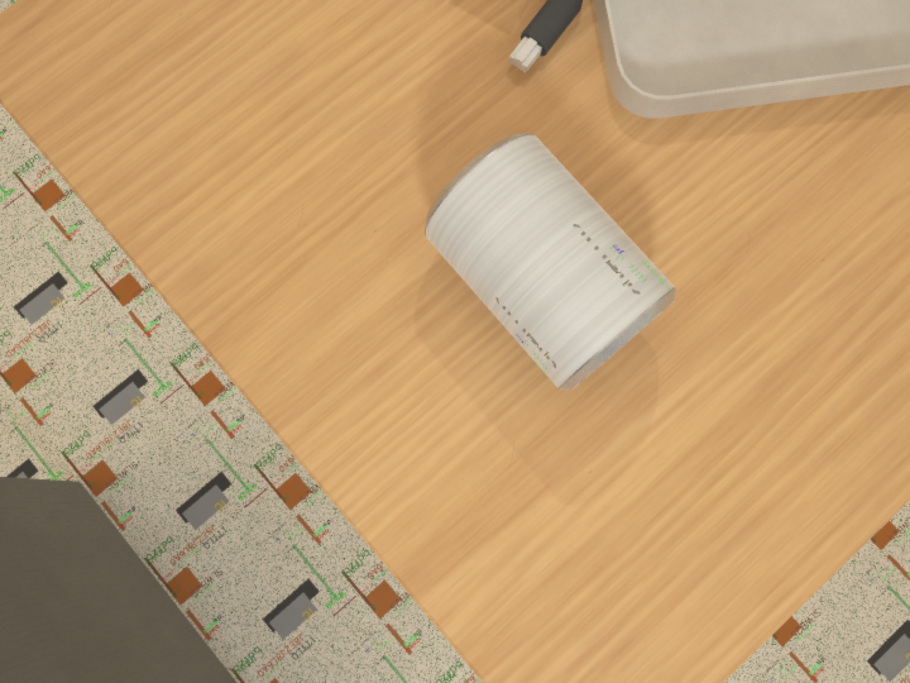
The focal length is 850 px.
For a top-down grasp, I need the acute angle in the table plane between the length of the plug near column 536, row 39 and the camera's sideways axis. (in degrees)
around 54°
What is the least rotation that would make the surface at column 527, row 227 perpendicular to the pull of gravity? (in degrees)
around 9°
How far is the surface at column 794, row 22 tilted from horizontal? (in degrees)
around 0°
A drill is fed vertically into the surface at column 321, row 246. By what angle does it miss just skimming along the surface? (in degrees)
around 90°
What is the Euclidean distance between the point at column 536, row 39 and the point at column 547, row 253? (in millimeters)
around 152 mm
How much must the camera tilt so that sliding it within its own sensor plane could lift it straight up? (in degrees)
around 79°
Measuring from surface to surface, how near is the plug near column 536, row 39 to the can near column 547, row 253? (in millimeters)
around 60 mm
